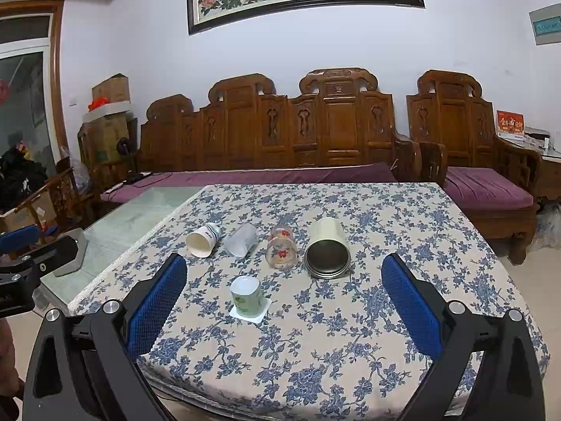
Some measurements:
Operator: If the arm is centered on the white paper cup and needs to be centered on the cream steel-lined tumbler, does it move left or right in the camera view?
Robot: right
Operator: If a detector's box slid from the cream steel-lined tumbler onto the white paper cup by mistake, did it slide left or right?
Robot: left
